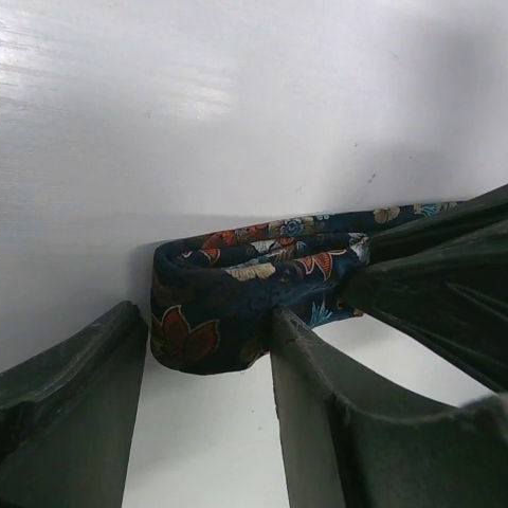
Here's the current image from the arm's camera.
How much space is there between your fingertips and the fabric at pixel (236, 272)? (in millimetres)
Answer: 20mm from the fingertips.
